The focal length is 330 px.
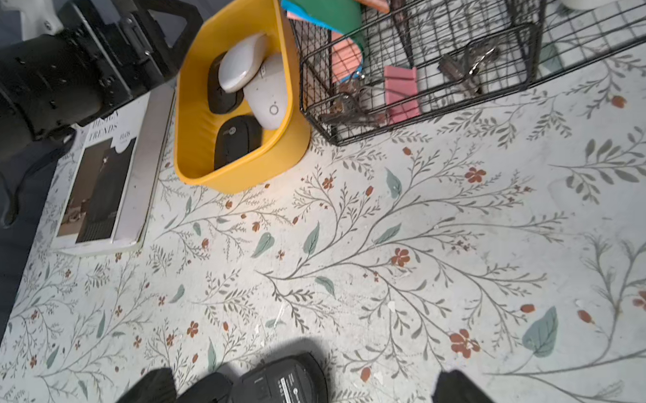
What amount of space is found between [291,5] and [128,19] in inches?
5.47

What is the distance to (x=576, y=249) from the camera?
0.794 feet

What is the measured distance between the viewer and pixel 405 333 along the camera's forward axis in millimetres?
272

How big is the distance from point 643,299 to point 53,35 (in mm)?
425

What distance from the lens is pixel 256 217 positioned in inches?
15.09

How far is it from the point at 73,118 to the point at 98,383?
0.350 m

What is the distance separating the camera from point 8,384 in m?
0.491

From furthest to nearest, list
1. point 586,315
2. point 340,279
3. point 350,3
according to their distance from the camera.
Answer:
point 350,3 > point 340,279 > point 586,315

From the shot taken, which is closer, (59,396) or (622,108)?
(622,108)

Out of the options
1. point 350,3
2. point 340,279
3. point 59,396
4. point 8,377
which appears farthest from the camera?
point 8,377

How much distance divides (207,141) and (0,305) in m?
0.545

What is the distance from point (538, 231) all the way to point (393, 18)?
26.1 cm

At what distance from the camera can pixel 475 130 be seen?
0.303m

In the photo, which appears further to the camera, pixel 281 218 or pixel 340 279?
pixel 281 218

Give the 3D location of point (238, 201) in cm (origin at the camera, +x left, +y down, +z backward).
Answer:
(10.7, 0.0, -40.5)

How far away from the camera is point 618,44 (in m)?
0.273

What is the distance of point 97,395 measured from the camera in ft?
1.311

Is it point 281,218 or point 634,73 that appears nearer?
point 634,73

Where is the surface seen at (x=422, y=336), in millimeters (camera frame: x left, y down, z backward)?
(-79, 101, -266)

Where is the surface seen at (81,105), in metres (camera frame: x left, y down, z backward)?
(0.168, -0.062, -0.218)

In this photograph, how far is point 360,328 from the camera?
0.289m

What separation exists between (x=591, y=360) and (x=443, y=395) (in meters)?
0.193

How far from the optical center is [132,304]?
1.401 ft
